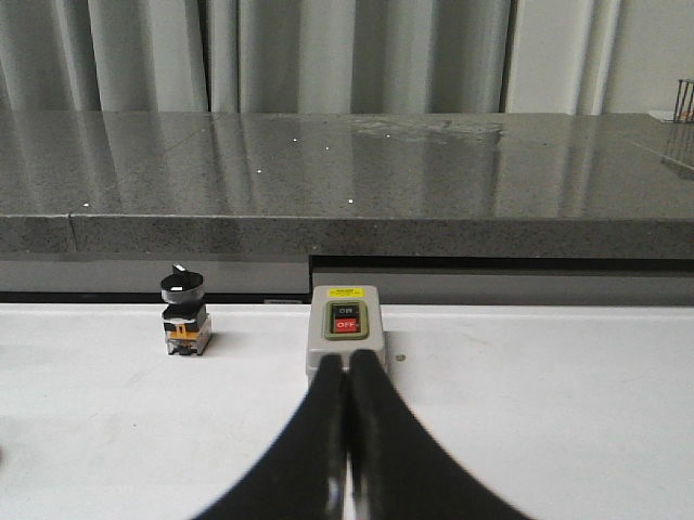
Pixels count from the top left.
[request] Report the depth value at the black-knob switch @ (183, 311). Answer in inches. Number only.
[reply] 16.7
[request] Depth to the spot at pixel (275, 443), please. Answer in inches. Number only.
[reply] 3.1
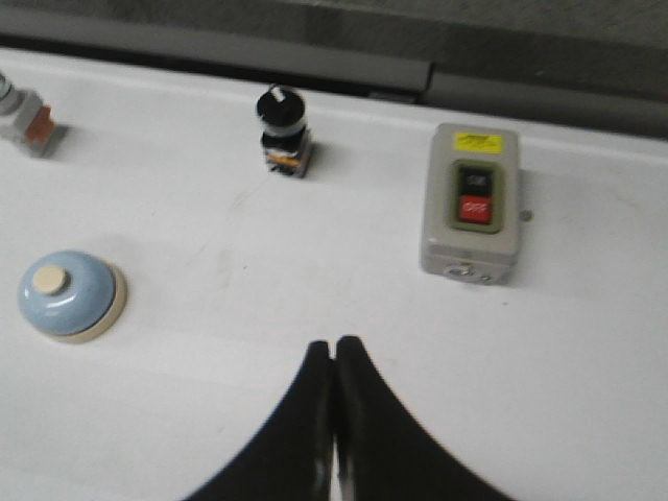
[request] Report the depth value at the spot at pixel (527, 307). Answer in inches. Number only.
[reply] 12.8
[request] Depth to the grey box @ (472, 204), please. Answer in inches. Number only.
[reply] 12.2
